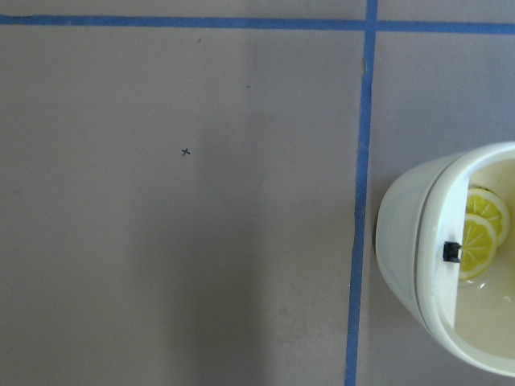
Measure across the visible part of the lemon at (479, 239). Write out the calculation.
Real size ≈ 5.3 cm
Edges: (476, 275), (482, 217)
Size in the image = √((482 − 476)² + (275 − 217)²) = 58 px
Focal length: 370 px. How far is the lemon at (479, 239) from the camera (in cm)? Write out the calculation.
Distance = focal length × real size ÷ size in the image = 370 × 5.3 ÷ 58 = 33.8 cm
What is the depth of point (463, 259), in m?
0.34
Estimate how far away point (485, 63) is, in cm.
34.1
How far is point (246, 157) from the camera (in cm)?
35.6
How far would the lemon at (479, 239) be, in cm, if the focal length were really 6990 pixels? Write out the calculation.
Distance = focal length × real size ÷ size in the image = 6990 × 5.3 ÷ 58 = 638.7 cm
